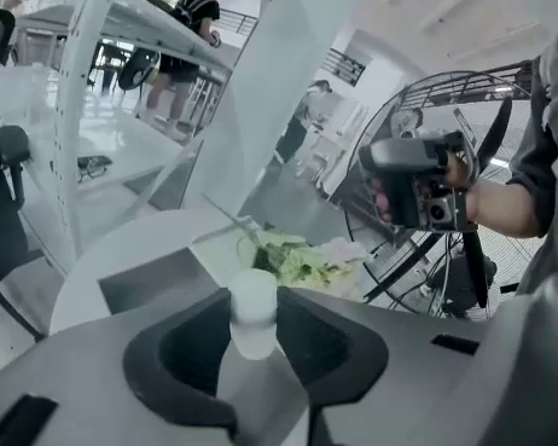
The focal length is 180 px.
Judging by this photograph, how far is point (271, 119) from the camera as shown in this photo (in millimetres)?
511

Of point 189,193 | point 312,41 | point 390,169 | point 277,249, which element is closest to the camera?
point 390,169

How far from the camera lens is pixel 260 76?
447 millimetres

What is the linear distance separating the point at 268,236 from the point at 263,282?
149 millimetres

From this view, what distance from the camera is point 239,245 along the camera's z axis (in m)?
0.276

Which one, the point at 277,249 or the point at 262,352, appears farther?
the point at 277,249

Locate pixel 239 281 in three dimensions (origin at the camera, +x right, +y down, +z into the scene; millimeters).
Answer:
(-22, 34, 102)

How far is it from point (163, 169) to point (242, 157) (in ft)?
0.936

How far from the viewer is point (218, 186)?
0.643 meters

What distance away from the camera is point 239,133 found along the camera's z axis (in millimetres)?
540

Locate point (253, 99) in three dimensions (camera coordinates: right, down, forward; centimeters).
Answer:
(-7.2, -38.3, 48.4)

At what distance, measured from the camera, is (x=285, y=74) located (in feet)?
1.444

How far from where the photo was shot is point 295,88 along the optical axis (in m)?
0.461

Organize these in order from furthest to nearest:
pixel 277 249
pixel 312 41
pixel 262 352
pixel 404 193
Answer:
1. pixel 312 41
2. pixel 277 249
3. pixel 404 193
4. pixel 262 352

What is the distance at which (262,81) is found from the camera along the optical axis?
0.454 m

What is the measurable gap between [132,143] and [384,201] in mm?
800

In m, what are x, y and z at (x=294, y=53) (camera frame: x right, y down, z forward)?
(0.063, -0.493, 0.407)

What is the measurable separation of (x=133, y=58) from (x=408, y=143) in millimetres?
1937

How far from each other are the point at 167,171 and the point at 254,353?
0.631 m

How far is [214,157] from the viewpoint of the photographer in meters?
0.589

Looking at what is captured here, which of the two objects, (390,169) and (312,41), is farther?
(312,41)

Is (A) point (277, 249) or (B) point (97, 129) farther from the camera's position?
(B) point (97, 129)

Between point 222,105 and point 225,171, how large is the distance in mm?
227
